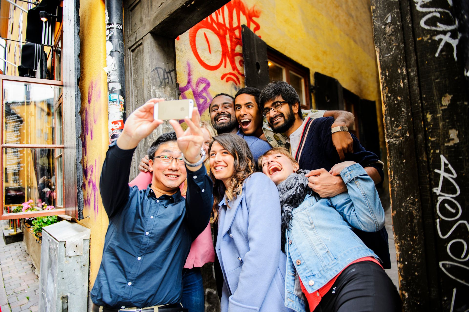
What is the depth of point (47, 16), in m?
3.877
